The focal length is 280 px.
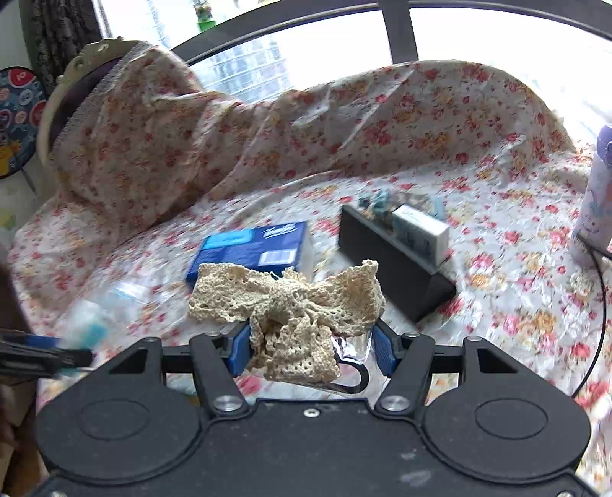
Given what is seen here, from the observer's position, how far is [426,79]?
1.433 ft

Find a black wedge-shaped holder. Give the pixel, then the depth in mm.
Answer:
[397, 263], 284 mm

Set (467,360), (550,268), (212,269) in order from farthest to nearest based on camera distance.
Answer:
(550,268), (212,269), (467,360)

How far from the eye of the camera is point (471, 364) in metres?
0.069

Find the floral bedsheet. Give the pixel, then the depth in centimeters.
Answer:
(497, 267), 29.8 centimeters

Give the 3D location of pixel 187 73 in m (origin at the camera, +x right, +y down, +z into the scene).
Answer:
(-0.317, -0.447, 0.558)

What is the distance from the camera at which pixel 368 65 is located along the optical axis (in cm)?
66.2

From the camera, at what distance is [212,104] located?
58.9 cm

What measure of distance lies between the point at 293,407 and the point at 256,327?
0.199ft

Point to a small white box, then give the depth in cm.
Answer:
(420,229), 31.4 cm

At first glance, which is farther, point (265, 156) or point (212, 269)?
point (265, 156)

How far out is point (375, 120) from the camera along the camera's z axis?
1.613ft

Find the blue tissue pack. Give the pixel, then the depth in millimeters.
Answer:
(252, 249), 343 millimeters

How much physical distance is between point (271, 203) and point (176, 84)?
1.358 feet

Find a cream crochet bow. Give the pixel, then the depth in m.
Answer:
[290,301], 0.117 m

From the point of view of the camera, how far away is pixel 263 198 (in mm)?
536

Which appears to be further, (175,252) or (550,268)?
(175,252)

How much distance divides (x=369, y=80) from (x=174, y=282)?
51.7 centimetres

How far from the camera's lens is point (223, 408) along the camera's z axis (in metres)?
0.053

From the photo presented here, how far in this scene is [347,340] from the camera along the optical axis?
0.117 meters

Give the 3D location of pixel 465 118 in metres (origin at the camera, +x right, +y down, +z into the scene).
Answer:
(0.283, -0.252, 0.439)
